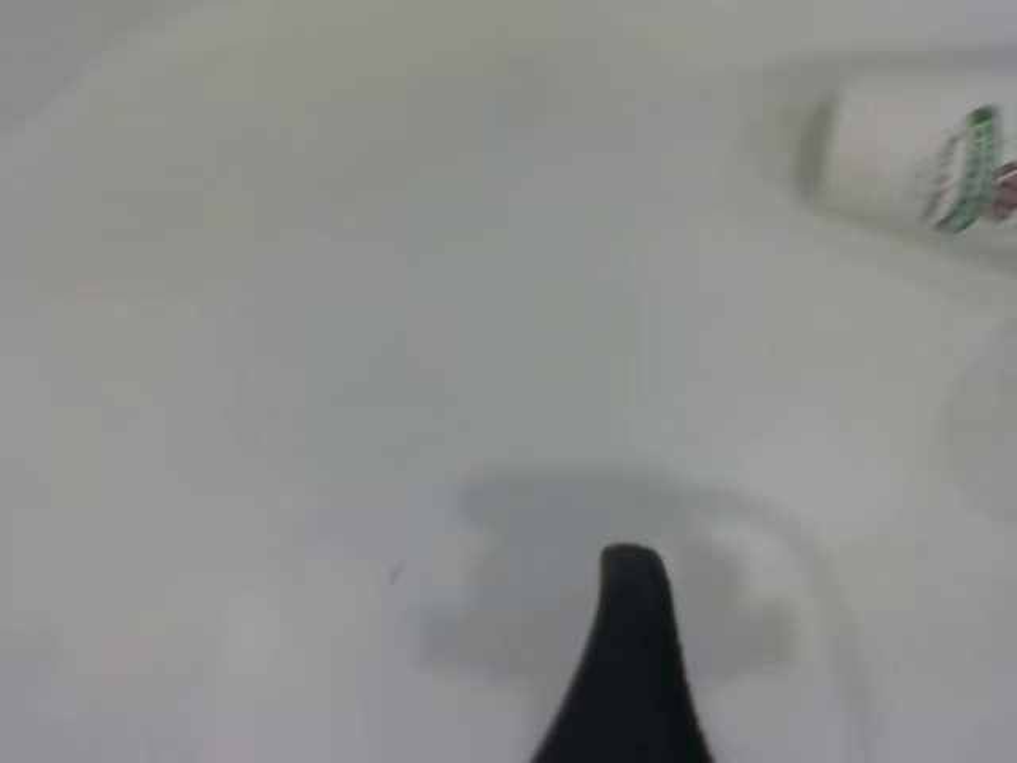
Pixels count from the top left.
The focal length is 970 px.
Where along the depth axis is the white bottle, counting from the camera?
415 millimeters.
